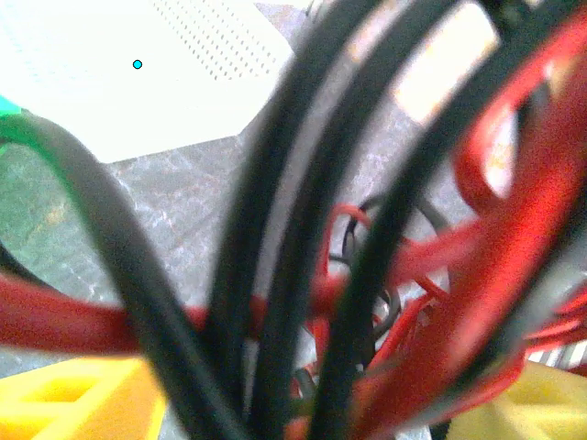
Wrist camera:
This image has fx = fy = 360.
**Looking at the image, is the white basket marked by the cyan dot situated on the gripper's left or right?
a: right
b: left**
b: left

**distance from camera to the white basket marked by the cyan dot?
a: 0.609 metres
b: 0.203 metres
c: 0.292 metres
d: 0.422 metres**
d: 0.422 metres

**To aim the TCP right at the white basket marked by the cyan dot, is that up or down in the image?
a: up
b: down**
a: up

